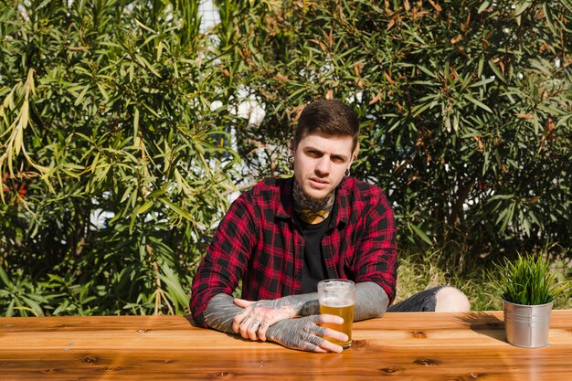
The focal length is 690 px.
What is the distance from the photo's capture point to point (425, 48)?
11.6 ft

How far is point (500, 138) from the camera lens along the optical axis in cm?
341

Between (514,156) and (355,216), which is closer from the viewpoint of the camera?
(355,216)

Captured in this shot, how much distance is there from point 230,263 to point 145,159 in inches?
37.2

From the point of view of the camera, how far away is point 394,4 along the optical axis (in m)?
3.61

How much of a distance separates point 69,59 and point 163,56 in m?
0.57

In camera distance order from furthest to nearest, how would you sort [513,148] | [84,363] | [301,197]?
[513,148]
[301,197]
[84,363]

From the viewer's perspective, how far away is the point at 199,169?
11.0 feet

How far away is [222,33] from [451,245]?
1.80 meters

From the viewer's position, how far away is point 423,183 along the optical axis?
3.90 meters

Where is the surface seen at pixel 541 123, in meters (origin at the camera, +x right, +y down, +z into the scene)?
(1.27, -0.33, 3.42)

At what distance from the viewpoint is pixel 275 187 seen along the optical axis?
2311 millimetres

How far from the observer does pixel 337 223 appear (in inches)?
87.9

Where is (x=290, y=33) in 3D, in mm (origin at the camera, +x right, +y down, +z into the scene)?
(24, -925, 4043)

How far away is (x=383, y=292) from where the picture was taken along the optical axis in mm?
1900

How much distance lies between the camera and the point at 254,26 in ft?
11.2

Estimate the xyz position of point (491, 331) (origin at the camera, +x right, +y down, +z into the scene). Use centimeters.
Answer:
(51, 35, 171)

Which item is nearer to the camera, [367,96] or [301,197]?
[301,197]

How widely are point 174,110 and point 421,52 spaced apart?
136 cm

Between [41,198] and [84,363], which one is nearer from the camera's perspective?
[84,363]

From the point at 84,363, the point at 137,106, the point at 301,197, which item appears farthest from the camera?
the point at 137,106

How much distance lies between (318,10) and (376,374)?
9.15ft

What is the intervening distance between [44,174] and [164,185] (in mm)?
504
